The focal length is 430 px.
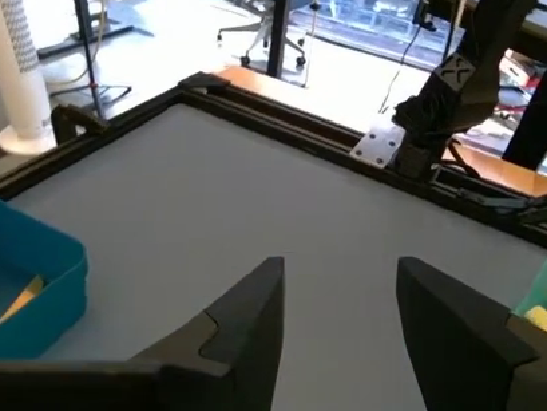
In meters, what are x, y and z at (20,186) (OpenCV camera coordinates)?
(-0.280, -0.021, 0.496)

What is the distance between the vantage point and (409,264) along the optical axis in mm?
99

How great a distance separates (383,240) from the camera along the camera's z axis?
49.7 cm

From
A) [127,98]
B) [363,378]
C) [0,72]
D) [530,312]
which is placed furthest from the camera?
[127,98]

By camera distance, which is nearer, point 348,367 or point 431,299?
point 431,299

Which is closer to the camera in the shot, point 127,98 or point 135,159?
point 135,159

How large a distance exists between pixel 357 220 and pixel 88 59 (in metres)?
2.324

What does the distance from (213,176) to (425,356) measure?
487mm

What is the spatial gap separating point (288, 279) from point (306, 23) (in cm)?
305.9

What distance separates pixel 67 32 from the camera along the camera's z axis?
3044mm

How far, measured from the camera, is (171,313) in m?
0.400

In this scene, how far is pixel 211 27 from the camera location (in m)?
3.458

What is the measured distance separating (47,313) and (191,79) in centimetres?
46.5

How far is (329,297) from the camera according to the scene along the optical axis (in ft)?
1.409

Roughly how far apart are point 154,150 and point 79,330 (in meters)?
0.271

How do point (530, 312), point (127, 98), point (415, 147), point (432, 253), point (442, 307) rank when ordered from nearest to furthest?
point (442, 307)
point (530, 312)
point (432, 253)
point (415, 147)
point (127, 98)

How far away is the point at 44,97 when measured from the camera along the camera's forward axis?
198.0cm

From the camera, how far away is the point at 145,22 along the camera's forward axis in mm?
3391

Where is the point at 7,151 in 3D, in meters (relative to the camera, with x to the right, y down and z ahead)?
(-1.213, -0.245, 2.035)

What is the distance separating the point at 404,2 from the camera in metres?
3.021

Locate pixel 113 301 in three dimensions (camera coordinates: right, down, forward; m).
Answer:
(-0.146, 0.088, 0.404)

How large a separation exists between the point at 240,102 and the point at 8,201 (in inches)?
13.75

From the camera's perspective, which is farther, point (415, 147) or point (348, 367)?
point (415, 147)
